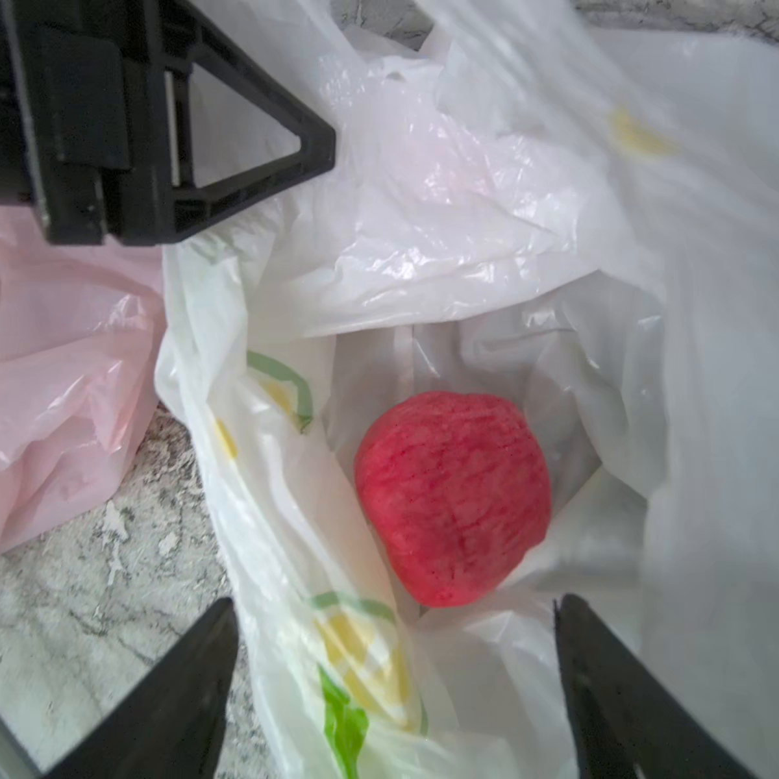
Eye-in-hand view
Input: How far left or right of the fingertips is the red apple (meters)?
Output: Measured sideways from the fingers, the position of the red apple is 0.019m to the right.
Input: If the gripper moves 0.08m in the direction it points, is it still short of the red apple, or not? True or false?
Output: false
